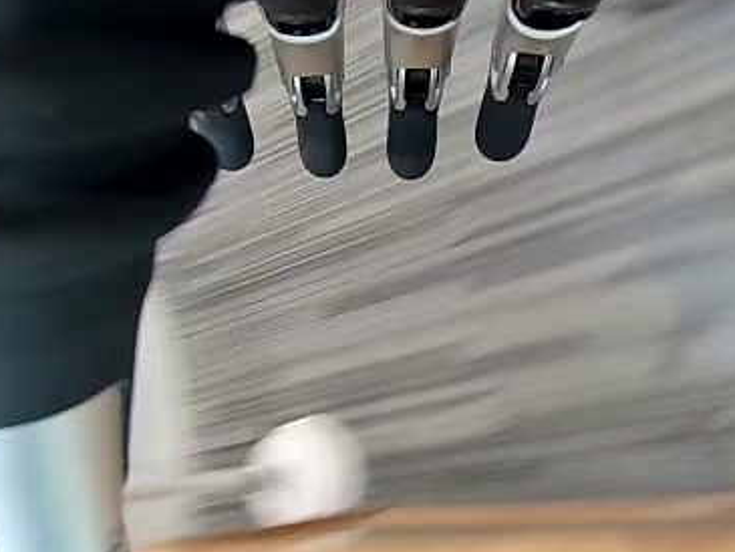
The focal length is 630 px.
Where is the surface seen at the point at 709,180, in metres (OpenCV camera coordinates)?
(0.302, -0.084, 0.576)

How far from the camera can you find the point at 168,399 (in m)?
0.851

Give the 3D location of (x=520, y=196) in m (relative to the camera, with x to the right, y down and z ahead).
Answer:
(0.157, -0.083, 0.667)

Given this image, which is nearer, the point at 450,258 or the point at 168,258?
the point at 450,258

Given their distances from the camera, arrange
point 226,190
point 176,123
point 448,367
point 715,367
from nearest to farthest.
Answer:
point 176,123 < point 715,367 < point 448,367 < point 226,190

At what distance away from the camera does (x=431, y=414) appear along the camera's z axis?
2.196 feet

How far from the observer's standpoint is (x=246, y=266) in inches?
33.82

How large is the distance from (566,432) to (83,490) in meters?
0.580

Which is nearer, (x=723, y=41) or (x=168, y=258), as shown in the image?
(x=723, y=41)

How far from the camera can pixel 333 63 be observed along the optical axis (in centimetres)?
15.5

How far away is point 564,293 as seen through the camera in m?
0.620

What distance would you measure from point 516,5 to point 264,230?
0.748 meters

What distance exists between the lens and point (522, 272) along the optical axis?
64.7 cm

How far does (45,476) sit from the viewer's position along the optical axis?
6.3 cm

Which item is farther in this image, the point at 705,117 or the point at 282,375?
the point at 282,375

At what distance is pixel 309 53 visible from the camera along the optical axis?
14.7cm

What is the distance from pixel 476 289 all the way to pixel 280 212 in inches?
12.02

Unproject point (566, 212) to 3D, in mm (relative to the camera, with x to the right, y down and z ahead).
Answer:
(196, -63, 637)

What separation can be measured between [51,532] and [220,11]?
5.5 centimetres

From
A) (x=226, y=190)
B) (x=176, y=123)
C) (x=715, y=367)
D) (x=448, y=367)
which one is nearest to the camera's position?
(x=176, y=123)

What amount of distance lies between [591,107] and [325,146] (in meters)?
0.541

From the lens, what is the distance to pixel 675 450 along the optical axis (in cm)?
54.1

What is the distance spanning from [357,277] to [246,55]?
0.696 m
